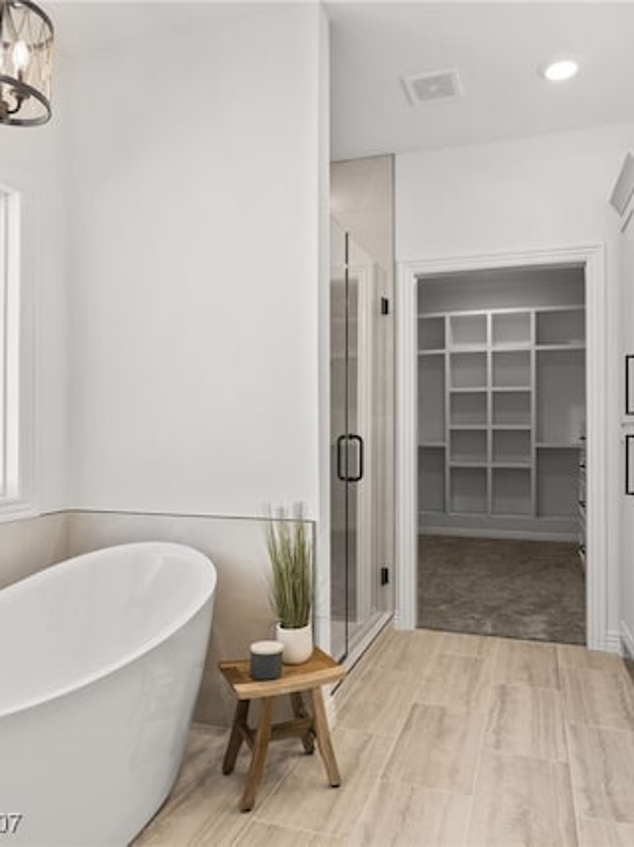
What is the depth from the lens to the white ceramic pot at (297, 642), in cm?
212.9
